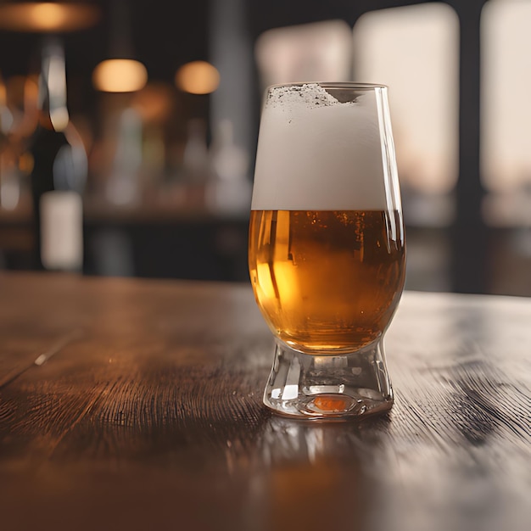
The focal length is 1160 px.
What's the camera's distance to the glass base?
=> around 49.6 centimeters
How wide is the white foam head where the fingers would close on it?
=> around 5.5 centimeters
How far is the amber beer at (326, 275) from the glass base at (328, 384)?
=> around 4.8 centimeters
How wide is the beer glass at (327, 248) from the gripper's point of view?
=> around 6.6 centimeters
Is the breadth of the amber beer smaller than 20 centimeters? (yes/no)
=> yes
Ignoring perspective, which is bigger, the glass base or the beer glass at (327, 248)?
=> the beer glass
